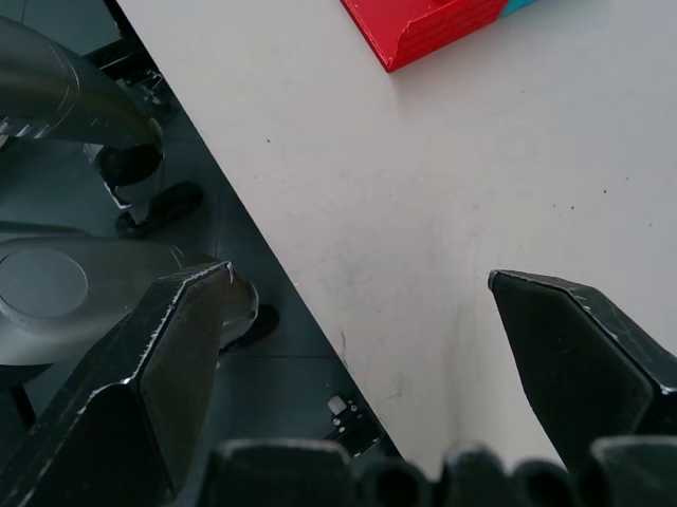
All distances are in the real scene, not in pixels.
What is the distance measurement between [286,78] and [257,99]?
0.018m

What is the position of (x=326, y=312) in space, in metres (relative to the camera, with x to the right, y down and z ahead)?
(-0.003, 0.025, 0.178)

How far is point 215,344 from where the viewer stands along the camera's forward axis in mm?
90

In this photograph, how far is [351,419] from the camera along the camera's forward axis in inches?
30.63

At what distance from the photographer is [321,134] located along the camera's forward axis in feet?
0.641

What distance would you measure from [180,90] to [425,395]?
0.579 ft

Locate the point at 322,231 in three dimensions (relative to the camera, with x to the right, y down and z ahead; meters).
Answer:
(-0.005, -0.009, 0.185)

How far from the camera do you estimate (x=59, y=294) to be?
0.290 m

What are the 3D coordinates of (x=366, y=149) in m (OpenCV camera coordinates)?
(0.016, -0.048, 0.195)

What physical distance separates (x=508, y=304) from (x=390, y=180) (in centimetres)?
10.8

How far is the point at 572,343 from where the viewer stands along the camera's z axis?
7.1cm

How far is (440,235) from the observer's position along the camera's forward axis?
0.188 meters

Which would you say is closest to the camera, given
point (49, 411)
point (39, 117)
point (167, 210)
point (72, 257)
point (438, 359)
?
point (49, 411)

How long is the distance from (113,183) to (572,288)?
0.703 m

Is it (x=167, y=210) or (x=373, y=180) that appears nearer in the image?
(x=373, y=180)

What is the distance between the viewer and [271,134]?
194mm

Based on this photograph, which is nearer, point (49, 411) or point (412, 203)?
point (49, 411)

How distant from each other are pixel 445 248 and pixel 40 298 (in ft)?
0.878

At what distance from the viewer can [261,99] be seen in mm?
198

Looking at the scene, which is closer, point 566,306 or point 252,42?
point 566,306

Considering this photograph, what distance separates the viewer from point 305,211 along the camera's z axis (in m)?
0.187

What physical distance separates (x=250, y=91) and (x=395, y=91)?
7.0 cm

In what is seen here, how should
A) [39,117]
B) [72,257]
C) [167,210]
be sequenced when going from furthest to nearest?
[167,210]
[39,117]
[72,257]
